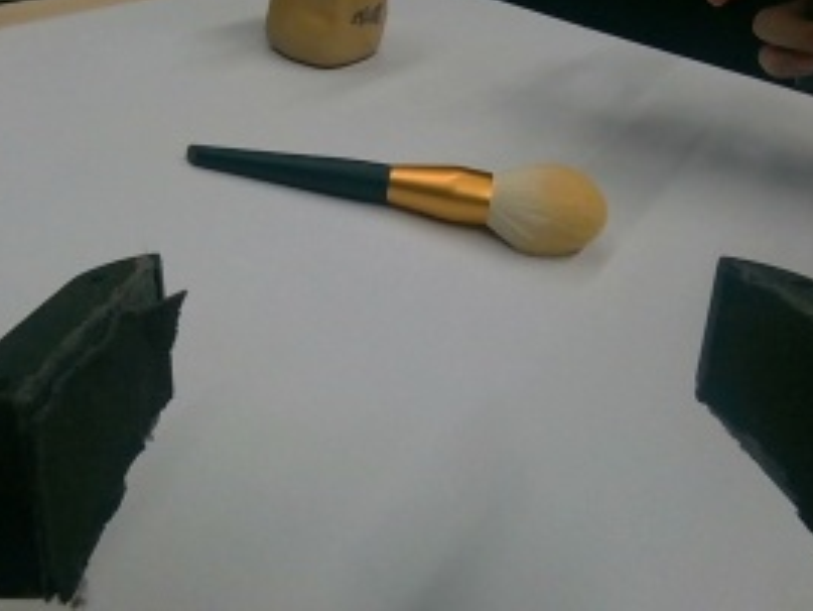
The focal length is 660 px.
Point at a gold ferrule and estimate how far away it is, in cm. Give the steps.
Pixel: (442, 192)
Edge pixels: (388, 195), (491, 195)
Span in pixels = 491 − 388 = 103 px
True span ≈ 4.6 cm
Depth = focal length × true span / span in pixels = 660 × 4.6 / 103 = 29.5 cm
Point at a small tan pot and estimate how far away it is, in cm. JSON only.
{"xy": [327, 13], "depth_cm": 40.9}
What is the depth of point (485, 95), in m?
0.432
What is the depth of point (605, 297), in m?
0.280
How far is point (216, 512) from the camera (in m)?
0.177
